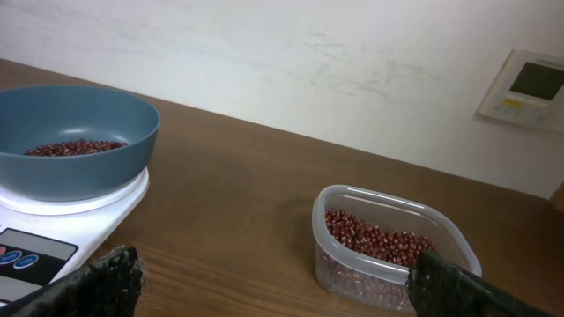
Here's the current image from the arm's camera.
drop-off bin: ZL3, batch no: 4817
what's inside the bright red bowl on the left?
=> the bowl is blue-grey, with reddish-brown beans
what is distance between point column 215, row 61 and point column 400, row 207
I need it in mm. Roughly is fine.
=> about 452 millimeters
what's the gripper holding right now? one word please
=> nothing
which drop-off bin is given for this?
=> bin ZL3
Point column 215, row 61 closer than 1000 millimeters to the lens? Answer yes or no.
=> yes
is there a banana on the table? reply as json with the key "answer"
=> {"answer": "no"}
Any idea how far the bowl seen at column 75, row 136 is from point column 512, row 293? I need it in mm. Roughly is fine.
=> about 578 millimeters
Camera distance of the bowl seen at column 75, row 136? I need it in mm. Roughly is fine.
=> about 355 millimeters
